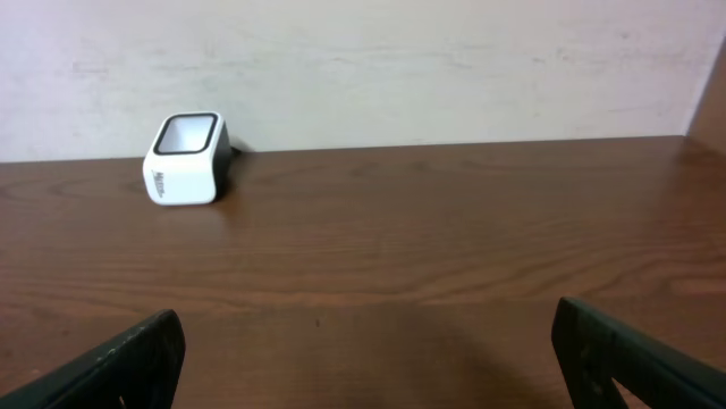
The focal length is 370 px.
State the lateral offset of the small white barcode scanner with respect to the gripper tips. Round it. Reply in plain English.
0.21 m left to line up with the small white barcode scanner.

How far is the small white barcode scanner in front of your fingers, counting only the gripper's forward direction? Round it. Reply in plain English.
Estimated 0.35 m.

